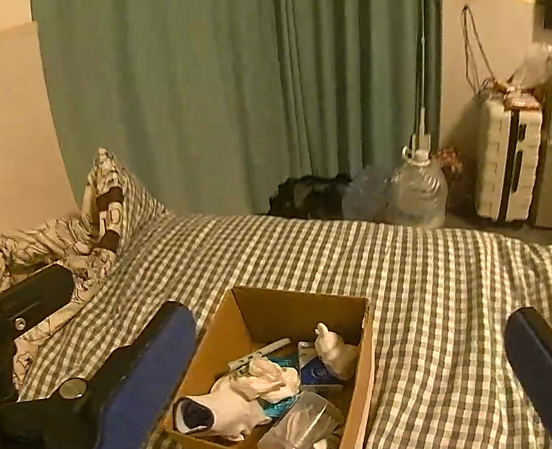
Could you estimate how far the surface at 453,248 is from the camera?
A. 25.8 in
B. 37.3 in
A
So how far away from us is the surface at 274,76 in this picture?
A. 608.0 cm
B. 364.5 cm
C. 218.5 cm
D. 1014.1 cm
C
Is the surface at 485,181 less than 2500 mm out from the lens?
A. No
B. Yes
B
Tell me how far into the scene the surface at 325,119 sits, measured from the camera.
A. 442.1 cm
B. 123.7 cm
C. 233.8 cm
C
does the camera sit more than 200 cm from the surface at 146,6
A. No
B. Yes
A
